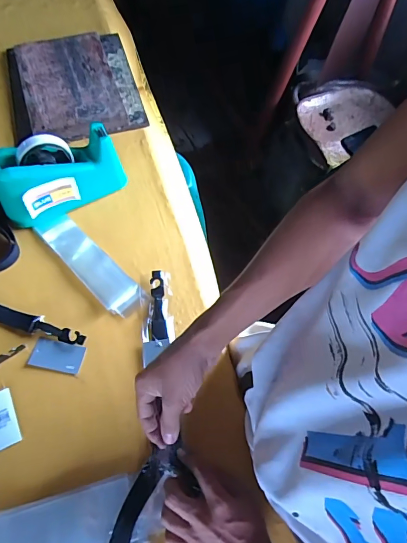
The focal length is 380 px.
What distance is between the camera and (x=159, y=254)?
0.616m

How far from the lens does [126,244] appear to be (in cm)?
62.2

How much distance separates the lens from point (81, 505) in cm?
45.0

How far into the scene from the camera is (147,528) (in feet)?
1.439

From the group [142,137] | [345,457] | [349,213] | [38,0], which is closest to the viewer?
[345,457]

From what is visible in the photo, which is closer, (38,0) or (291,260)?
(291,260)

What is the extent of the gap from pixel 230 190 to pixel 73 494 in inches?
54.41

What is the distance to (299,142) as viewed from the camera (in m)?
1.286

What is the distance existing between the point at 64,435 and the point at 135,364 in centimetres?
12.7

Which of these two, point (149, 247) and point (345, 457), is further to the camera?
point (149, 247)

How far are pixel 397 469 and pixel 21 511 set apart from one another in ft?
1.409

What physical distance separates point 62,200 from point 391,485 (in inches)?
22.52

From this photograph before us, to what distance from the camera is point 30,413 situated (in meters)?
0.503

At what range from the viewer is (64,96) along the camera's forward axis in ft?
2.391

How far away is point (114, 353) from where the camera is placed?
541 millimetres

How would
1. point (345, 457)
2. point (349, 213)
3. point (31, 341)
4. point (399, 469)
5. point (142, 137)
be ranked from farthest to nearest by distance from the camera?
point (142, 137) → point (31, 341) → point (349, 213) → point (345, 457) → point (399, 469)

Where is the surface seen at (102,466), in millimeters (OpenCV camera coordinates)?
(-129, 247, 478)

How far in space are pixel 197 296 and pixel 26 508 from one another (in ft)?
1.131

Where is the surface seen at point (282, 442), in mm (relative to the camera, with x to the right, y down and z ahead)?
(73, 159, 350)

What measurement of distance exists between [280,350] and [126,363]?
0.786 feet

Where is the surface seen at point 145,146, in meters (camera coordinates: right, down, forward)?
(-0.112, -0.239, 0.721)

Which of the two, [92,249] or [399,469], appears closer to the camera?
[399,469]

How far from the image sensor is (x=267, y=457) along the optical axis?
1.173 ft
